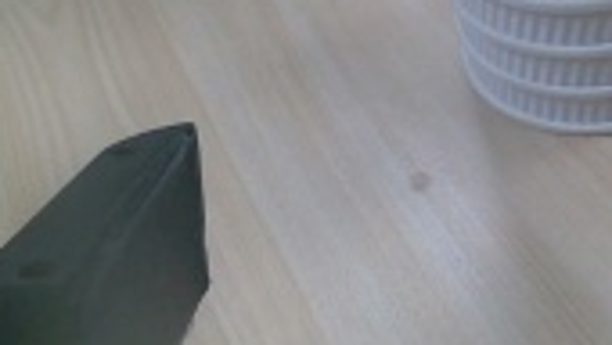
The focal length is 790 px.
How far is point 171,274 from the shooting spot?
9.0 centimetres

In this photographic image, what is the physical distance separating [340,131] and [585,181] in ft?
0.247

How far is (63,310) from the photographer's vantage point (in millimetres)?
69

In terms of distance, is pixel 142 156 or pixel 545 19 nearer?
pixel 142 156

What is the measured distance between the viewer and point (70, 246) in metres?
0.075

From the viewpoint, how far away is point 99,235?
7.7 centimetres

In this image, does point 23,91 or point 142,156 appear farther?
point 23,91

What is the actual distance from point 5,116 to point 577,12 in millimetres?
210

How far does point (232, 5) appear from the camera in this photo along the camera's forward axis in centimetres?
29.7

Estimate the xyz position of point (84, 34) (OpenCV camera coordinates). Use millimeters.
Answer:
(-85, -54, 314)

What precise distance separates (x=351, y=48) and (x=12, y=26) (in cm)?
15.5

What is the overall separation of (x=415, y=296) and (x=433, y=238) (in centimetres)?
1.7

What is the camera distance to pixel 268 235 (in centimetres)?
22.2

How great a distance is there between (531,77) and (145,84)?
141mm

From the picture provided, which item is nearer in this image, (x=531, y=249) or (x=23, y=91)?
(x=531, y=249)

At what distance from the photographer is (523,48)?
0.624 feet

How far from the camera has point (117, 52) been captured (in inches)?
11.83

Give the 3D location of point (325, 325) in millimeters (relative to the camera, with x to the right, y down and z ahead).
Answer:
(6, 38, 198)

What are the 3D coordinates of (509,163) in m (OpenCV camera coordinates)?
(0.056, -0.002, 0.210)

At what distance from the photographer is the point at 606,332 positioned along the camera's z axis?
0.172 m

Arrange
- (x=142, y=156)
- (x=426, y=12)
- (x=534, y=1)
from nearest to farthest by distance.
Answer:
(x=142, y=156) → (x=534, y=1) → (x=426, y=12)

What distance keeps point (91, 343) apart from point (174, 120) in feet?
0.650

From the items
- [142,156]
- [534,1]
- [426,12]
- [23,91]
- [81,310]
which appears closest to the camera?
[81,310]
